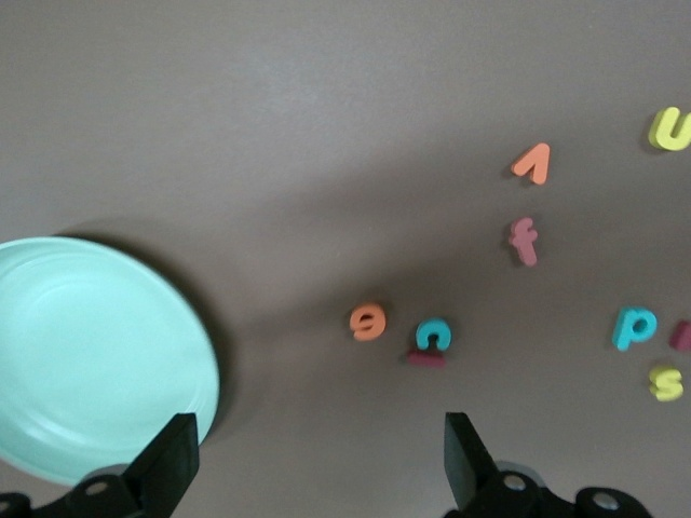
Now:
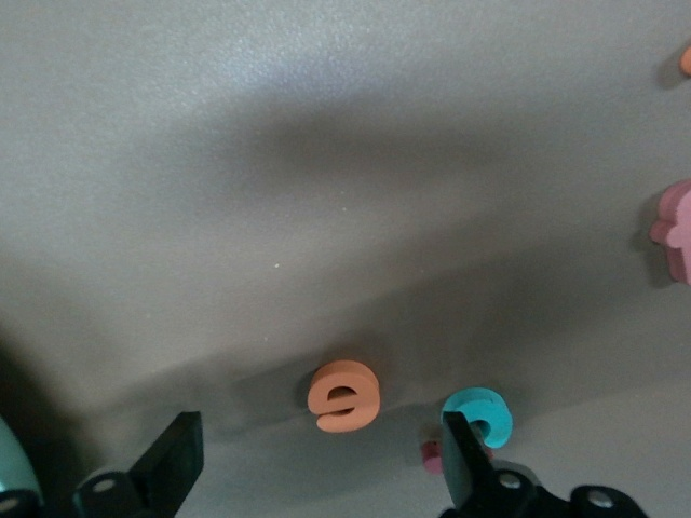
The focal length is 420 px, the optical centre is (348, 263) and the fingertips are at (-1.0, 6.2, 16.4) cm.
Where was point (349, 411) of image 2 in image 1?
[370, 328]
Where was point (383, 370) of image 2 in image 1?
[387, 308]
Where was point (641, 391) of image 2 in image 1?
[515, 321]
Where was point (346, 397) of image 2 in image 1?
[368, 321]
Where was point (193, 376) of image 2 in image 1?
[291, 308]
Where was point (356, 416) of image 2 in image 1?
[373, 331]
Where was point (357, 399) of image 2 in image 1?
[374, 322]
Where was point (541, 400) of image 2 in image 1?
[465, 325]
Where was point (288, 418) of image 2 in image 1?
[338, 333]
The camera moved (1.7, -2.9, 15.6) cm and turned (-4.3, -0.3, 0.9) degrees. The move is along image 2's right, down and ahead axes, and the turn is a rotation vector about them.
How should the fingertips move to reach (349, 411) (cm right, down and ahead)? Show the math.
Match in image 1: (370, 328)
Lens distortion: small
With the camera's turn undone = (370, 328) rotated by (4.3, 0.3, -0.9) degrees = (373, 296)
Parallax in y = 296 - 411 = -115 px
Pixels from centre = 296 - 263 = 33 px
Depth = (focal length * move down - pixels from centre * move ahead) / parallax = (420 * (-2.9) - 33 * 15.6) / (-115) = (-1218 - 514.8) / (-115) = -1732.8 / (-115) = 15.1 cm
Right of the camera = (x - centre x) * depth / focal length = (349 - 348) * 15.1 / 420 = 0.0 cm
Down from the camera = (y - centre y) * depth / focal length = (411 - 263) * 15.1 / 420 = 5.3 cm
Offset = (right, down, depth) - fingertips = (0.0, 5.3, 15.1) - (-1.0, 6.2, 16.4) = (1.0, -0.9, -1.3) cm
Would the fingertips close on that exact spot? yes
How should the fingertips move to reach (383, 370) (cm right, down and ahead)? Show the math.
Match in image 1: (387, 308)
Lens distortion: small
With the camera's turn undone = (387, 308) rotated by (4.3, 0.3, -0.9) degrees = (389, 276)
Parallax in y = 276 - 370 = -94 px
Pixels from centre = 276 - 263 = 13 px
Depth = (focal length * move down - pixels from centre * move ahead) / parallax = (420 * (-2.9) - 13 * 15.6) / (-94) = (-1218 - 202.8) / (-94) = -1420.8 / (-94) = 15.1 cm
Right of the camera = (x - centre x) * depth / focal length = (383 - 348) * 15.1 / 420 = 1.3 cm
Down from the camera = (y - centre y) * depth / focal length = (370 - 263) * 15.1 / 420 = 3.8 cm
Offset = (right, down, depth) - fingertips = (1.3, 3.8, 15.1) - (-1.0, 6.2, 16.4) = (2.3, -2.4, -1.3) cm
Would the fingertips close on that exact spot? no
